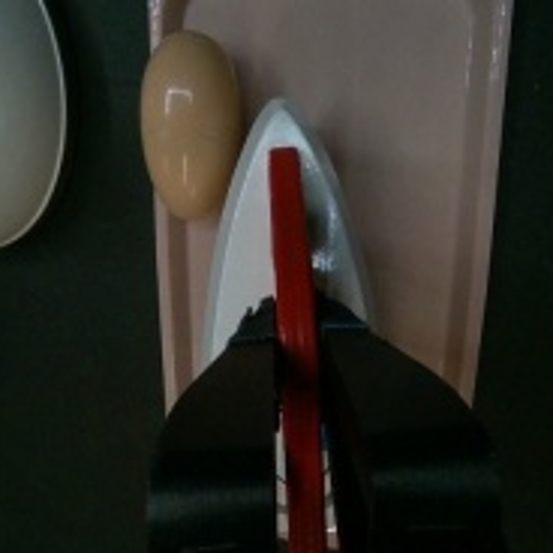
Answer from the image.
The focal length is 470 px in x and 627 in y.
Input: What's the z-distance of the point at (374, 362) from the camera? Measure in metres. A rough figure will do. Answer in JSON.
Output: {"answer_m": 0.10}
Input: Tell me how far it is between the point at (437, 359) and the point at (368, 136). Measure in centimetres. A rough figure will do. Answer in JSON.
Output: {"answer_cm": 9}
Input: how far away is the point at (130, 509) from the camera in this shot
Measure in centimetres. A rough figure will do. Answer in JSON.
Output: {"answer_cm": 29}
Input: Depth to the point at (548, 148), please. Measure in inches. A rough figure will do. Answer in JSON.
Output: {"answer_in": 8}
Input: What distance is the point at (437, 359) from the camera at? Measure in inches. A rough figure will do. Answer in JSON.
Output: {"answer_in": 9}
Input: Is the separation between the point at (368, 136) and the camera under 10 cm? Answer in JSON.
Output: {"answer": false}
